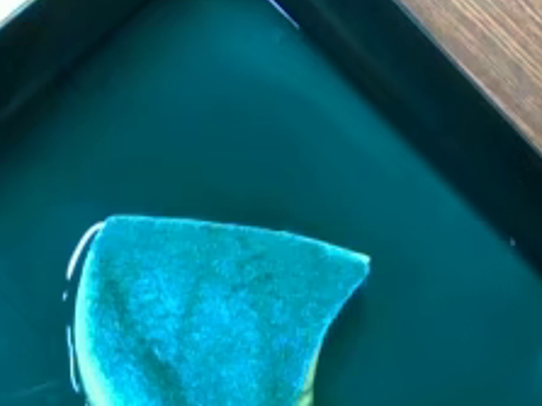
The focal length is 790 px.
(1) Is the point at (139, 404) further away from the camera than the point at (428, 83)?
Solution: Nope
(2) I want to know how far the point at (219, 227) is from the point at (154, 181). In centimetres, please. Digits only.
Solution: 3.7
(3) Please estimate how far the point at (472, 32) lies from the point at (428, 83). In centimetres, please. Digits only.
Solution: 5.1
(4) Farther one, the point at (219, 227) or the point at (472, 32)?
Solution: point at (472, 32)
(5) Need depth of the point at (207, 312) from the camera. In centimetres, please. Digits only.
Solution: 19.1
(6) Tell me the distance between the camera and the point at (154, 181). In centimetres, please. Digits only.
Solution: 22.6
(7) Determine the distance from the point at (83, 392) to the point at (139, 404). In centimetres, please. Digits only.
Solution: 1.5
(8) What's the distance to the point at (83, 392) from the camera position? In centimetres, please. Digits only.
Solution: 19.3
